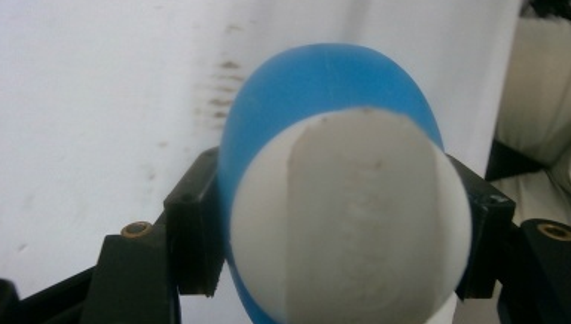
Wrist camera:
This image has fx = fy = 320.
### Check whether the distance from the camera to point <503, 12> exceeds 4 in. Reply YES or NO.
YES

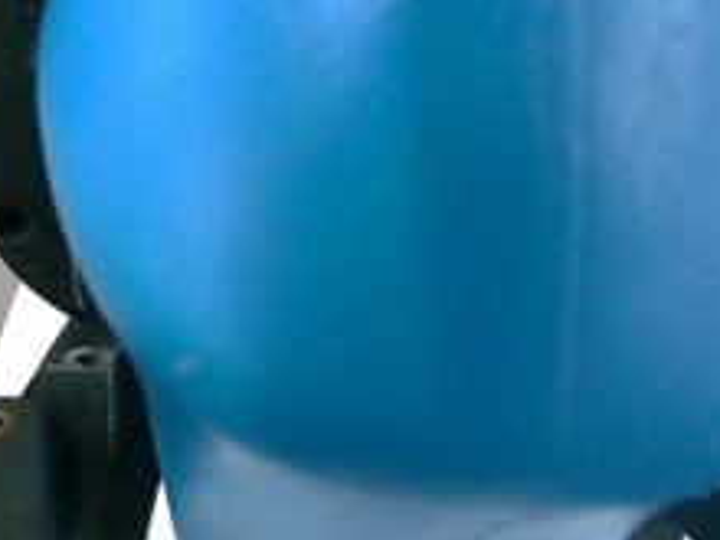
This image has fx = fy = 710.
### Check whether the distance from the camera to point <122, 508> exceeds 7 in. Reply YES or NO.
NO

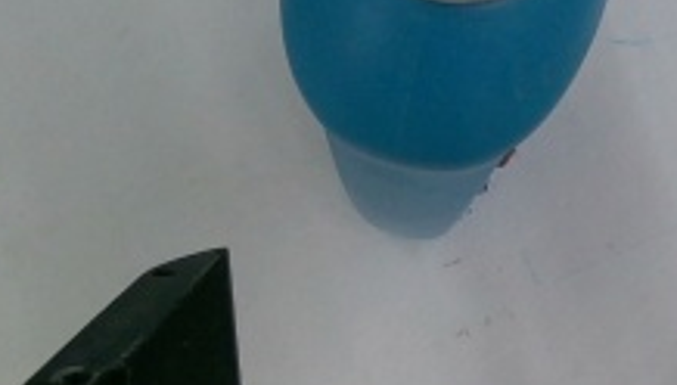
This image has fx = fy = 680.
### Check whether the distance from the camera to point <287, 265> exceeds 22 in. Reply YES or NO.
NO

